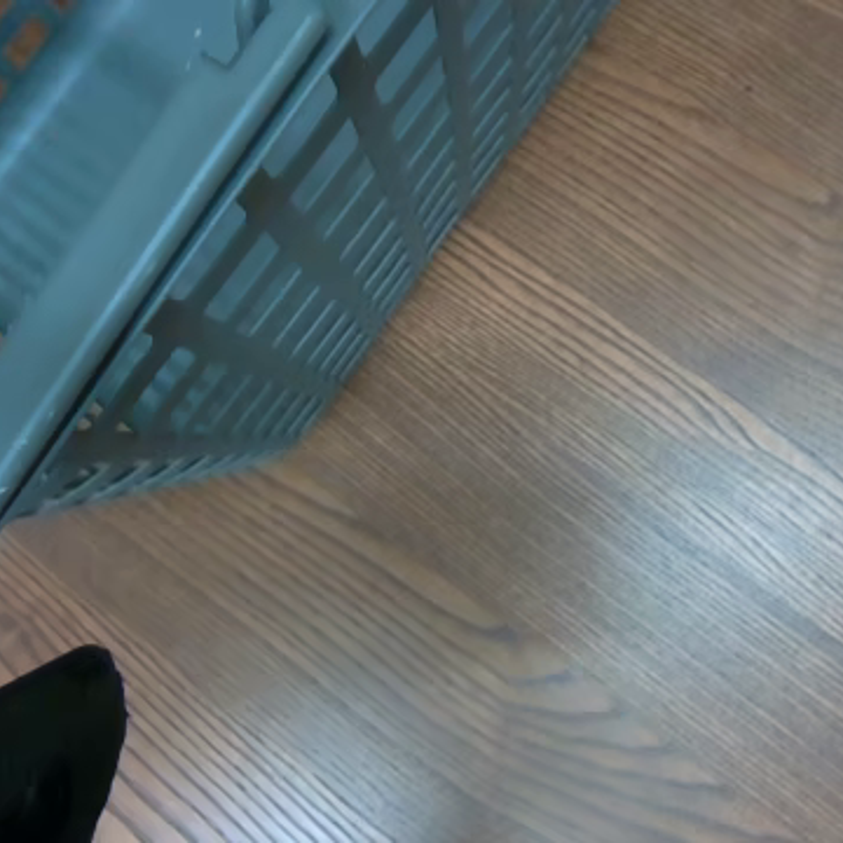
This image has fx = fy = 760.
Q: Estimate the straight-line distance from the gripper tips to the gray basket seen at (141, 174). (Unit: cm) Round it.
A: Roughly 11 cm
